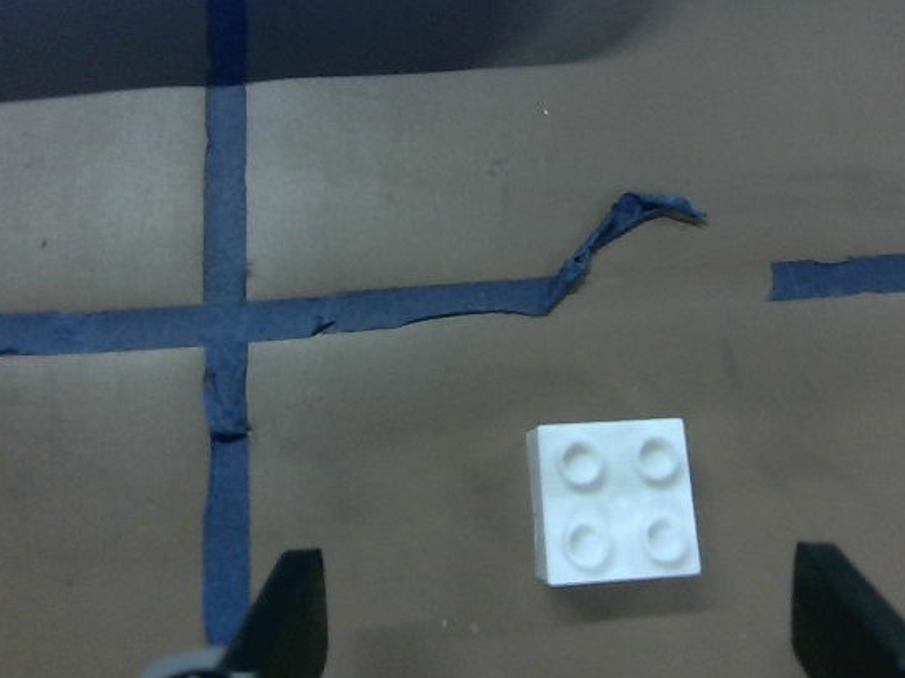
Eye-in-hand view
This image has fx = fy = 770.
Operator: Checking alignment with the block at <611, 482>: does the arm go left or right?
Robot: Right
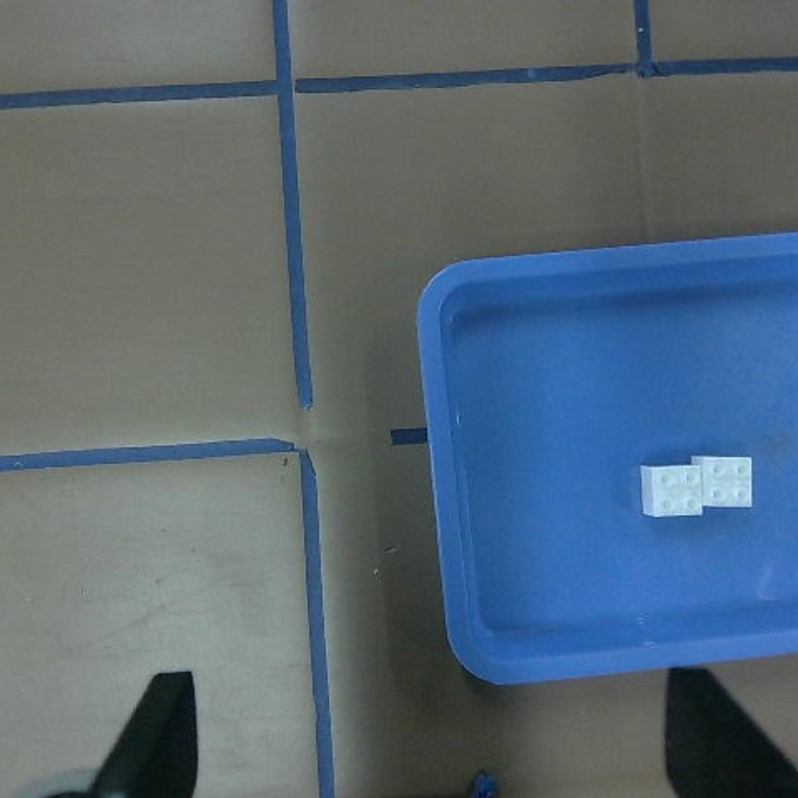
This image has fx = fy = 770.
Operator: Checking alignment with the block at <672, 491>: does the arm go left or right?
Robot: Right
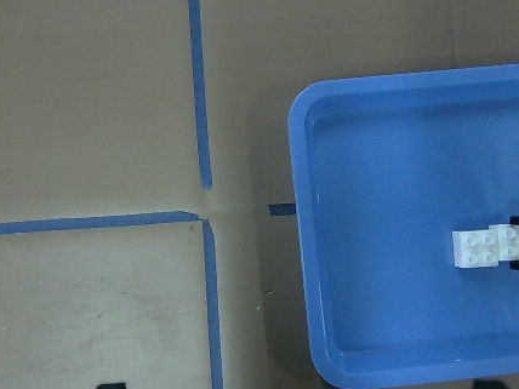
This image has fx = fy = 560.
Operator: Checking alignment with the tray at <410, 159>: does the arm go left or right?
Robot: Right
